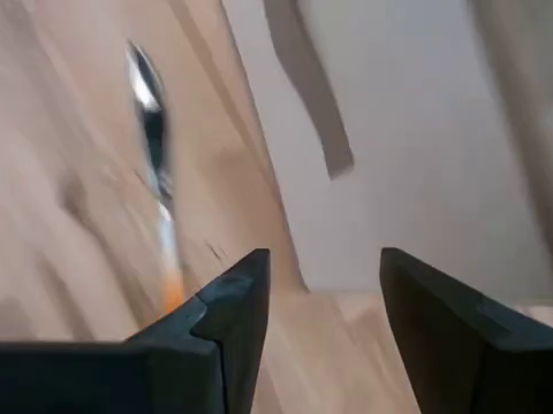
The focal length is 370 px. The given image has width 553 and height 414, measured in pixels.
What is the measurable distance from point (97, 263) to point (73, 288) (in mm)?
20

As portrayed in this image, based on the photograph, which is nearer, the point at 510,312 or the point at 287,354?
the point at 510,312

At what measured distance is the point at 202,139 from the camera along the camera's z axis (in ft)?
0.905

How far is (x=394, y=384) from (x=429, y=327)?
250mm

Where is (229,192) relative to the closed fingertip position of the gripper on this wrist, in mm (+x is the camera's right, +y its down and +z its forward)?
(-49, -29, 167)

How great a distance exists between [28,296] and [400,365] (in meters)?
0.267

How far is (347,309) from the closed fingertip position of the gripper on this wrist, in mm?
193

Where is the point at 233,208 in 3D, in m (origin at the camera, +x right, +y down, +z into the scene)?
(-0.031, 0.001, 0.274)

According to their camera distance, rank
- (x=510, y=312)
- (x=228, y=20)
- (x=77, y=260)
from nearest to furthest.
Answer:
(x=510, y=312) → (x=77, y=260) → (x=228, y=20)

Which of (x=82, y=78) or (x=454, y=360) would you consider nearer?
(x=454, y=360)

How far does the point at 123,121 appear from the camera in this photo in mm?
262

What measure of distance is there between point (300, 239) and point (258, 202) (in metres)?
0.043

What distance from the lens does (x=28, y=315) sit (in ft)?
0.740

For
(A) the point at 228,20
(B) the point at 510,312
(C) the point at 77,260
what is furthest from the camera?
(A) the point at 228,20

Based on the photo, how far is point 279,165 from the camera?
0.271 metres

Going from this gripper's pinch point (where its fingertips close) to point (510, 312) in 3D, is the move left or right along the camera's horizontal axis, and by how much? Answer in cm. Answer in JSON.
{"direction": "right", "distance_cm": 2.8}

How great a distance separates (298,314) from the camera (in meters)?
0.275

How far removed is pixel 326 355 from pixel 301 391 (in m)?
0.031

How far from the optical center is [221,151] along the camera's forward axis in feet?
0.915

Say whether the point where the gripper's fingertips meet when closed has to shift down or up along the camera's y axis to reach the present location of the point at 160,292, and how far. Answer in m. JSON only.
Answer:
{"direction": "down", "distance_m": 0.039}

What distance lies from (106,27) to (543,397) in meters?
0.313

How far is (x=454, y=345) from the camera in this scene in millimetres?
67

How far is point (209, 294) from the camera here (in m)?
0.074

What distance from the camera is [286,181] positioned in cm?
26.9

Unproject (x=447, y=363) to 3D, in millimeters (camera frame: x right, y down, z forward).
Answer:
(33, 30, 69)

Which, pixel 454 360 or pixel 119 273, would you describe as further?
pixel 119 273

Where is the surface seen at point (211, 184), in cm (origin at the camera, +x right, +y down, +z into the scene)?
(-4.7, -1.6, 27.2)
